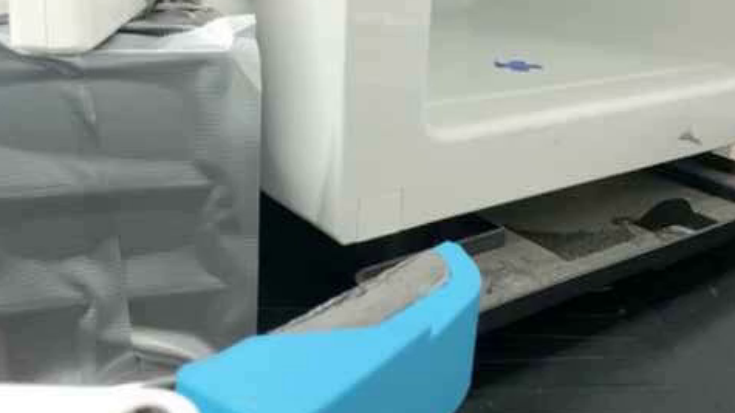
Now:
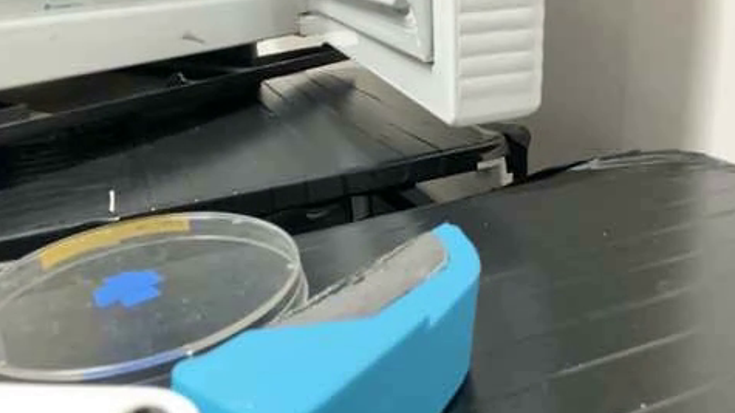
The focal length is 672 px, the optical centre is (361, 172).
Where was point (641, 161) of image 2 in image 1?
out of view
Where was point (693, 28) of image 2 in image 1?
out of view
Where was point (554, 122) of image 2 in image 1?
out of view
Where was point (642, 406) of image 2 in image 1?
out of view
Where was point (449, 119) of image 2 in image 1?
out of view
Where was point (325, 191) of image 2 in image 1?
out of view
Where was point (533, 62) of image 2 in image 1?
out of view
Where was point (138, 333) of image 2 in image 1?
out of view
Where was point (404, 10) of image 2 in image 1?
out of view
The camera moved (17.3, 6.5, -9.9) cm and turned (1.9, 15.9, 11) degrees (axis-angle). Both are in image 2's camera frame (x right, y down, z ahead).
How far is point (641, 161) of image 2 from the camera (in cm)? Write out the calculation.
In image 1: out of view, so can't triangulate
Estimated depth ≈ 27.4 cm
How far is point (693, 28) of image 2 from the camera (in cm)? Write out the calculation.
In image 1: out of view, so can't triangulate
Estimated depth ≈ 29.4 cm
